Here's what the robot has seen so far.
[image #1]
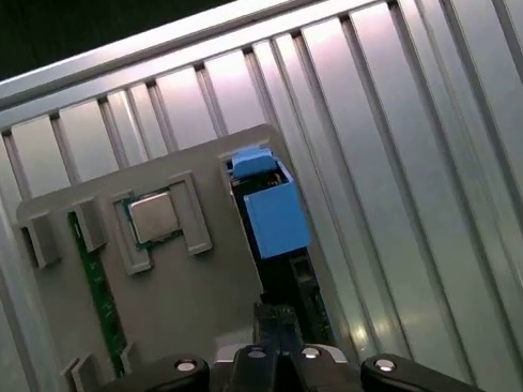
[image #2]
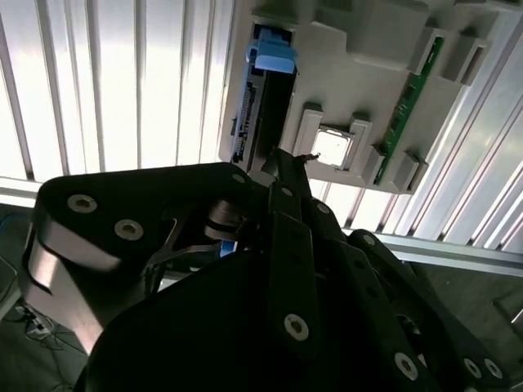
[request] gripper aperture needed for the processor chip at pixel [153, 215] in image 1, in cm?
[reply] About 3.1 cm.
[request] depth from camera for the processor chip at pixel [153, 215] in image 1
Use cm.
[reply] About 30.7 cm.
